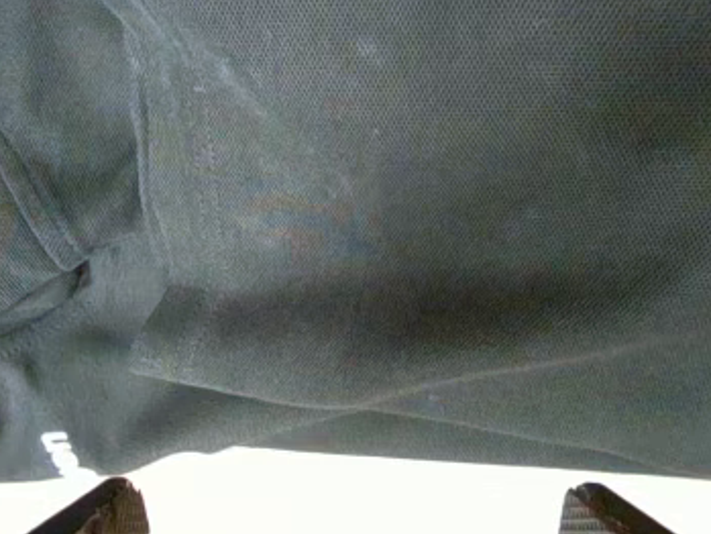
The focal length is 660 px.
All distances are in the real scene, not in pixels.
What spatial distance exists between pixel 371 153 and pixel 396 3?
36 millimetres

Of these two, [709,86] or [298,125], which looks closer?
[709,86]

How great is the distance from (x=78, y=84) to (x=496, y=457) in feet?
0.520

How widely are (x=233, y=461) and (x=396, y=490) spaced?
0.065 metres

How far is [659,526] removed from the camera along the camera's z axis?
0.249 ft

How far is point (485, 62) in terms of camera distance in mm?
147

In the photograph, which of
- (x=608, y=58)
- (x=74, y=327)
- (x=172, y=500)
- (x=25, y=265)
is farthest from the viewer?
(x=172, y=500)

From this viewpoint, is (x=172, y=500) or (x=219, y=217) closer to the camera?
(x=219, y=217)

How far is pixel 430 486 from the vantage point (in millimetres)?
230

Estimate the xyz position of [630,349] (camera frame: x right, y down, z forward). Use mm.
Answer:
(71, 21, 171)

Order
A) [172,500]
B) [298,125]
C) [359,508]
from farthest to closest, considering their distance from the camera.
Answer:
1. [172,500]
2. [359,508]
3. [298,125]

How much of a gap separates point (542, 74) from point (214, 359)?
118 millimetres

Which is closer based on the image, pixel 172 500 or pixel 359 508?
pixel 359 508

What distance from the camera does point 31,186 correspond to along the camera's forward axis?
18.0cm

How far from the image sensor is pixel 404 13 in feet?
0.471

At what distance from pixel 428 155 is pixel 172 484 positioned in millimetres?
186

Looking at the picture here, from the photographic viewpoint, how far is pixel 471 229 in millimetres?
170

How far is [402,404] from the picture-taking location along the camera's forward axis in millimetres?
189

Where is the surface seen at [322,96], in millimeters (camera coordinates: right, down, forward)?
(-8, -40, 158)

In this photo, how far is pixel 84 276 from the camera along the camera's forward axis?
0.202m

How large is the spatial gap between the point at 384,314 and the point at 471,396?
0.111ft

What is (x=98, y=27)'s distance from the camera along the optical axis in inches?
6.66

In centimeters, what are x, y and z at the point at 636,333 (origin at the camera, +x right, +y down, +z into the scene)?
(7.2, 1.7, 16.9)
